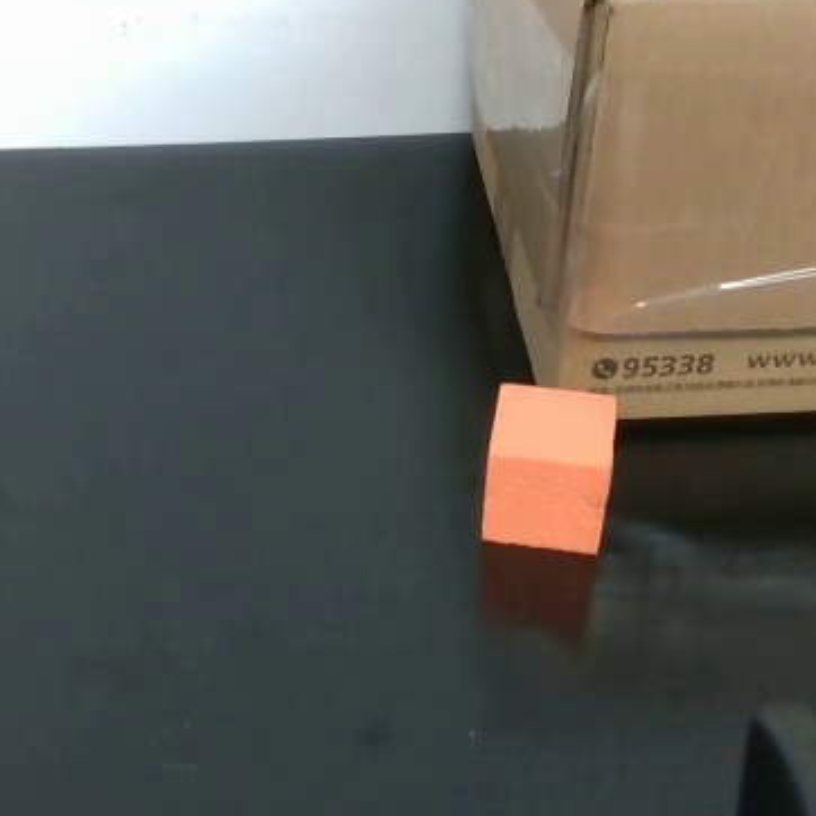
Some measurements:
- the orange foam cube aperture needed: 3.7 cm
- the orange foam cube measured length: 7.5 cm
